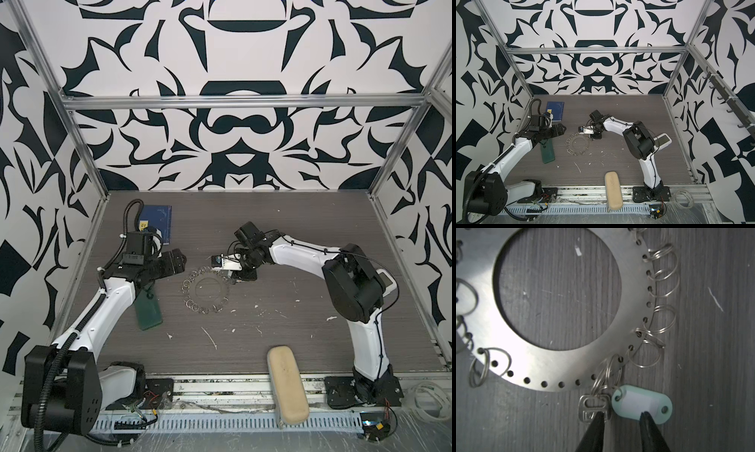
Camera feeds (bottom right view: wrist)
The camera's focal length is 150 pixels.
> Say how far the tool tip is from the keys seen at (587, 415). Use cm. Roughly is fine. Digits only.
3
